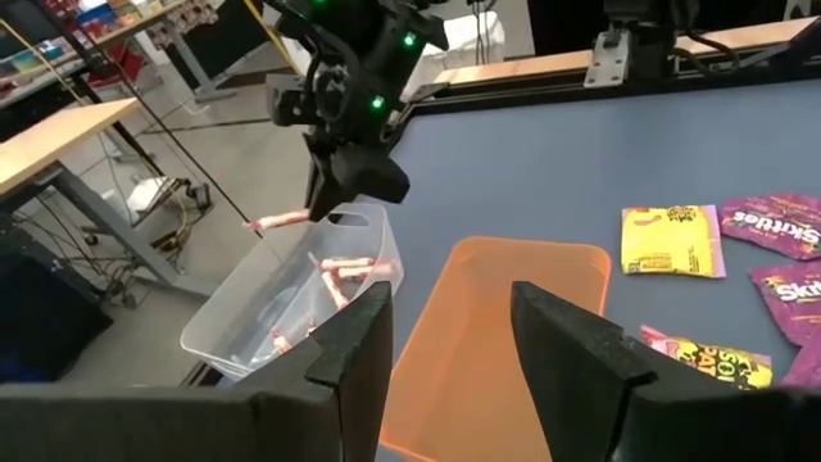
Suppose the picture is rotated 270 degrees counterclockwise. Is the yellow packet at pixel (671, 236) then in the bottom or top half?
Bottom

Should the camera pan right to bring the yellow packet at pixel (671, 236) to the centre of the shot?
Yes

